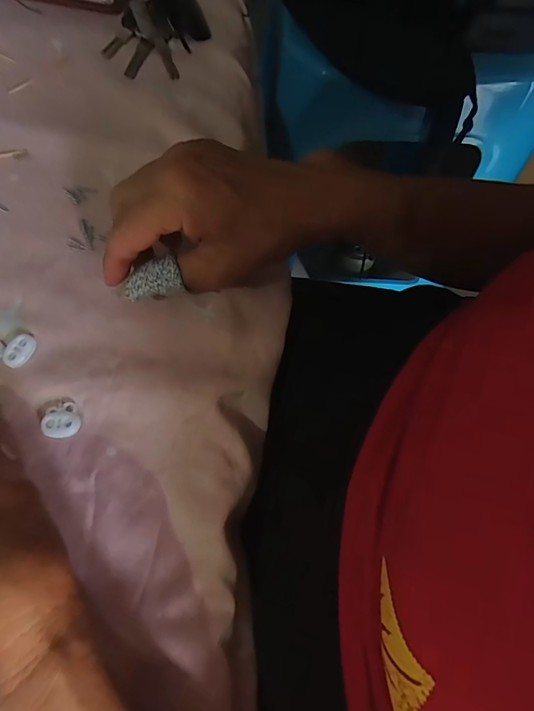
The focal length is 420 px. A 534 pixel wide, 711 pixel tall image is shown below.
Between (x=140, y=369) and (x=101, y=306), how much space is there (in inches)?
2.12

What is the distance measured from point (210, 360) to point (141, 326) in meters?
0.05

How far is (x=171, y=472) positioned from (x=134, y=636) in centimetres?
8.3

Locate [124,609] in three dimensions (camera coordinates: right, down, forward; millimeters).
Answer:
(-76, 135, 228)

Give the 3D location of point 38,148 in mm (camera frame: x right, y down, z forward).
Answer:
(-173, -156, 303)

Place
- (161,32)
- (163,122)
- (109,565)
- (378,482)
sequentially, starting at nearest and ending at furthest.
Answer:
(378,482)
(109,565)
(163,122)
(161,32)

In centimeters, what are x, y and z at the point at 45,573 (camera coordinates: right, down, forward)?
(-9.1, 9.0, 17.4)

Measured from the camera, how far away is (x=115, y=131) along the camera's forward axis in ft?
1.01

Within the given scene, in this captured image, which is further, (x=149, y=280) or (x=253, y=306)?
(x=253, y=306)

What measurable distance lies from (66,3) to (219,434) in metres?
0.39

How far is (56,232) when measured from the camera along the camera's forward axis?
0.944 ft

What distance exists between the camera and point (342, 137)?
0.43 metres

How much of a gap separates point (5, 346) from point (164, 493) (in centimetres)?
13.9

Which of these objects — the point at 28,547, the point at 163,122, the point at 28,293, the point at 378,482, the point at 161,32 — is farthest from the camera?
the point at 161,32

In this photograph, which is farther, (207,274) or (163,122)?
(163,122)

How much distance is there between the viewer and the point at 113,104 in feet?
1.04

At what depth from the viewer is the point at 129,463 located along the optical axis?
0.821 feet

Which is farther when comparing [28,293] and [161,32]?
[161,32]

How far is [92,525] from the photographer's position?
239 millimetres

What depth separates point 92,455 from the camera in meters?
0.25

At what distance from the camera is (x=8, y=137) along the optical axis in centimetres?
30.4

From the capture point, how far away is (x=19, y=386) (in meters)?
0.26

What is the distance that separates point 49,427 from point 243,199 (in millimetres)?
174
